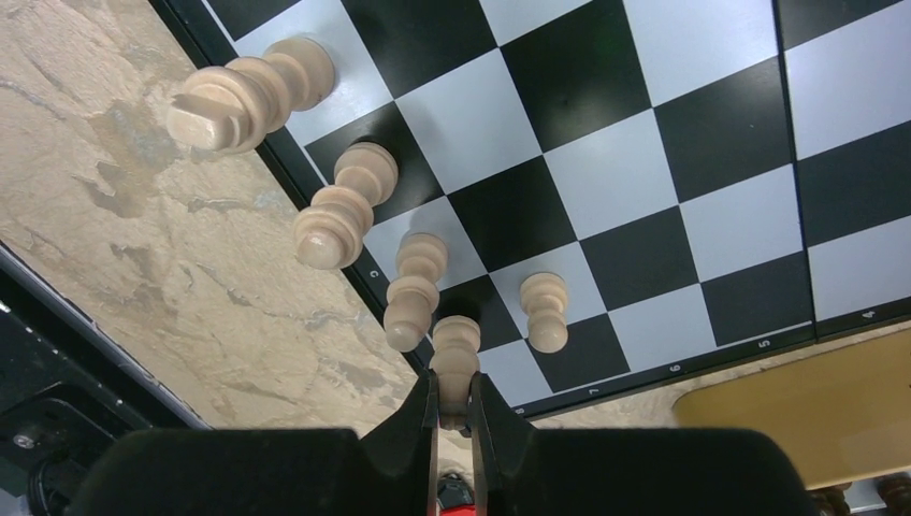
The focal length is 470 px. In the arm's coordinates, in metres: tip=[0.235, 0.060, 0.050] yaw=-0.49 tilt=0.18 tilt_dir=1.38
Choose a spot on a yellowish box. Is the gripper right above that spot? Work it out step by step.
Yellowish box: at (796, 409)
Spot straight below the gripper: (460, 320)
Error right in the image ≈ 0.129 m
Error up in the image ≈ -0.033 m
Image right, in the arm's axes = (cos(yaw), sin(yaw)) = (cos(-0.49), sin(-0.49)) = (0.882, -0.471)
Image up, in the arm's axes = (-sin(yaw), cos(yaw)) = (0.471, 0.882)
Move = error right × image right + error up × image up = 0.129 × (0.882, -0.471) + (-0.033) × (0.471, 0.882) = (0.098, -0.090) m
New position = tip + move = (0.235, 0.060) + (0.098, -0.090) = (0.333, -0.030) m
Length of the move = √(0.098² + (-0.090)²) = 0.133 m
Lined up (within 0.02 m)? 0.133 ≥ 0.02, so no
